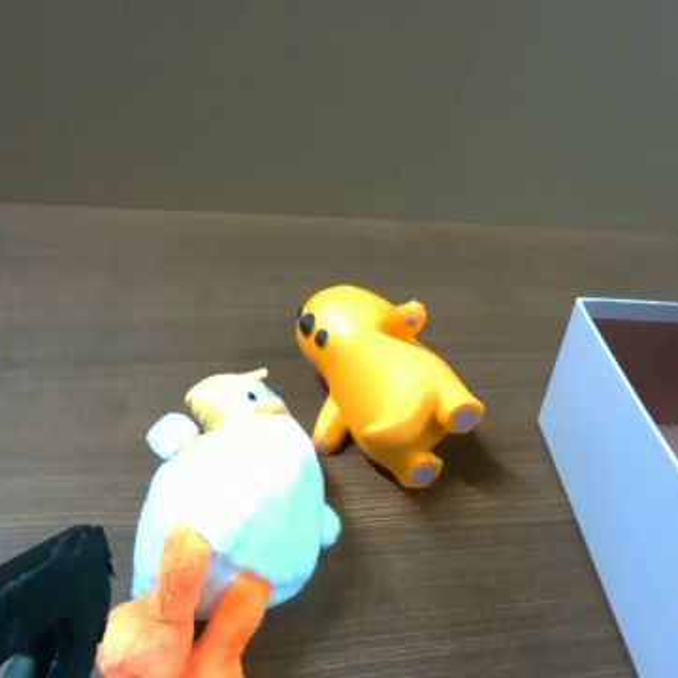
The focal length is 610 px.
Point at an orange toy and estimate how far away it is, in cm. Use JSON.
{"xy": [398, 402], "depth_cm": 30.6}
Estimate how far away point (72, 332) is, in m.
0.409
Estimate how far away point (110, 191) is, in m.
0.565
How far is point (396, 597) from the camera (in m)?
0.275
